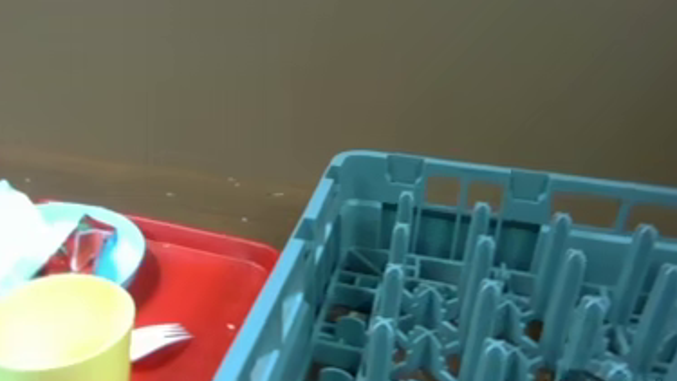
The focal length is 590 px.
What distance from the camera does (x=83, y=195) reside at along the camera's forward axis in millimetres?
594

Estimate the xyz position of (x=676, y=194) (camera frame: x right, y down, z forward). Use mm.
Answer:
(243, 2, 451)

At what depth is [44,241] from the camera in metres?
0.46

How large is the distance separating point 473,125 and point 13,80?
54.1cm

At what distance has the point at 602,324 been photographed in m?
0.40

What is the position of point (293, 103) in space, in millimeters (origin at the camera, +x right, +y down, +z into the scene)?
(-49, -92, 621)

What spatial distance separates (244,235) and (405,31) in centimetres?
24.9

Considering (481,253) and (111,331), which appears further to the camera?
(481,253)

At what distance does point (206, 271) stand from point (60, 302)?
0.18 meters

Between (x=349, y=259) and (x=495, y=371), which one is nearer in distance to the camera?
(x=495, y=371)

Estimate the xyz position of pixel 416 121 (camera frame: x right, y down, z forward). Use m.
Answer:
(0.077, -0.070, 0.605)

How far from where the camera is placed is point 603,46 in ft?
1.80

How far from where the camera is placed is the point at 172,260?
488 millimetres

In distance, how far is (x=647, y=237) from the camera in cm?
43.0

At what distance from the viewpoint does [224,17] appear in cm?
59.8

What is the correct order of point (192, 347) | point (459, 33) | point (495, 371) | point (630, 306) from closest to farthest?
point (495, 371), point (192, 347), point (630, 306), point (459, 33)

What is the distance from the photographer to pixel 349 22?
22.75 inches

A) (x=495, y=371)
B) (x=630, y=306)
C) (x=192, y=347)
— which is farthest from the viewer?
(x=630, y=306)

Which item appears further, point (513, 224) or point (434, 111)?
point (434, 111)

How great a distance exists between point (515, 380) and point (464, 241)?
5.48 inches

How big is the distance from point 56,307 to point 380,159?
0.880 ft

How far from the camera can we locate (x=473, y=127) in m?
0.60

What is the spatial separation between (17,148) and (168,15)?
0.28m
